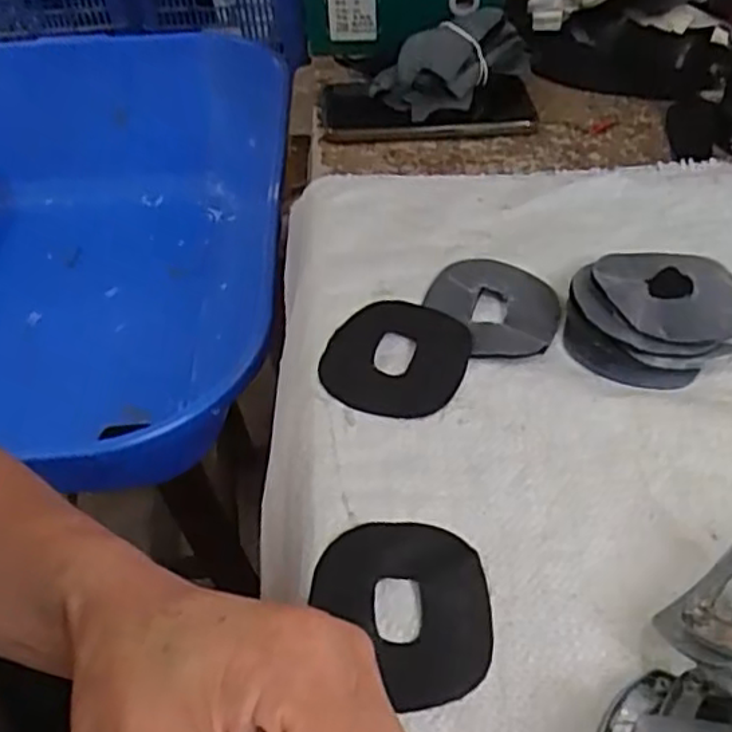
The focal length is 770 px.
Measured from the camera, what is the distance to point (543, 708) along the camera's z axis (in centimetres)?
29.7

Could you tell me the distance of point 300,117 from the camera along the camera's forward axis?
4.207ft

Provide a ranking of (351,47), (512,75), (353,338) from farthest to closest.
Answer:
(351,47) > (512,75) > (353,338)

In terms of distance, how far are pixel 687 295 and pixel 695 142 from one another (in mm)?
230

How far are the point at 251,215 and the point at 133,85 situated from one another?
219 millimetres

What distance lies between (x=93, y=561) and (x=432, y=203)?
0.351 m

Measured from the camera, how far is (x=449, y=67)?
1.908 ft

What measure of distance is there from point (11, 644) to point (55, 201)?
2.598ft

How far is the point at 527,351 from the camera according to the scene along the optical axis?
0.419 metres

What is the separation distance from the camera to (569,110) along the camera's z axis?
60.8 centimetres

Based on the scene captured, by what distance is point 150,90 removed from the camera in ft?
3.055

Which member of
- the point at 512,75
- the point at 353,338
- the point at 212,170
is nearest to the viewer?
the point at 353,338

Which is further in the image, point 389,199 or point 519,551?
point 389,199

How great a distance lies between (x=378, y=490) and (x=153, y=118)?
727 millimetres

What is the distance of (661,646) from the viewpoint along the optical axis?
310 mm

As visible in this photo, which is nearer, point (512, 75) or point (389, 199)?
point (389, 199)

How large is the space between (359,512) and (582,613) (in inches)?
4.22

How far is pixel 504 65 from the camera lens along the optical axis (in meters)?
0.613

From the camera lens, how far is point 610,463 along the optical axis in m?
0.373

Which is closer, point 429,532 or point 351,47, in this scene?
point 429,532

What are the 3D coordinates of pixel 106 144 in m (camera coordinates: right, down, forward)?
(-0.316, -0.271, 0.950)

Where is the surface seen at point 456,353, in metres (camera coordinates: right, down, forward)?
(0.050, -0.007, 0.419)

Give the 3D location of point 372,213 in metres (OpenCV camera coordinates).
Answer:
(0.004, -0.102, 0.512)
